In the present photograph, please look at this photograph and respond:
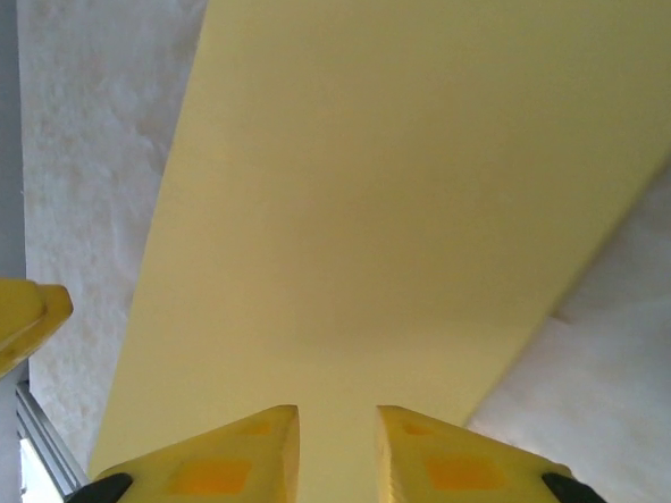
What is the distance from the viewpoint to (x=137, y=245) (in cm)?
28.5

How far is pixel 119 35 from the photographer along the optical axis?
0.28 meters

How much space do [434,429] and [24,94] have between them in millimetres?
523

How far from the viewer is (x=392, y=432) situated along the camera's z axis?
0.08 m

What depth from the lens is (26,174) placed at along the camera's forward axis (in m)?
0.46

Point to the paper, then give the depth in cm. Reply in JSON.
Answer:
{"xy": [403, 209], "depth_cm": 14.4}

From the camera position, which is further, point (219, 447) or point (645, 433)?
point (645, 433)

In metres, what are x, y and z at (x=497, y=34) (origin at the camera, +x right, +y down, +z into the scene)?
(0.044, -0.059, 0.121)

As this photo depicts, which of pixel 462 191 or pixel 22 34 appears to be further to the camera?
pixel 22 34

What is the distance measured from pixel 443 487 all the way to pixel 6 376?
0.66 metres

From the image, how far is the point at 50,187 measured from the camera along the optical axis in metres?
0.41

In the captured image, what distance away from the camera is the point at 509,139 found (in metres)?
0.12

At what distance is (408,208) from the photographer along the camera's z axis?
0.469ft

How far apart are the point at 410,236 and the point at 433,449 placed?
8.2 centimetres

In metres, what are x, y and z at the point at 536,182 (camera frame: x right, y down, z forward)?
(0.053, -0.018, 0.117)

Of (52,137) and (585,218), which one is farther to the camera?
(52,137)

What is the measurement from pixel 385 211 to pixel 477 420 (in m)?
0.07

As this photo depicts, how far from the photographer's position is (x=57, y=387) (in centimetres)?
43.8
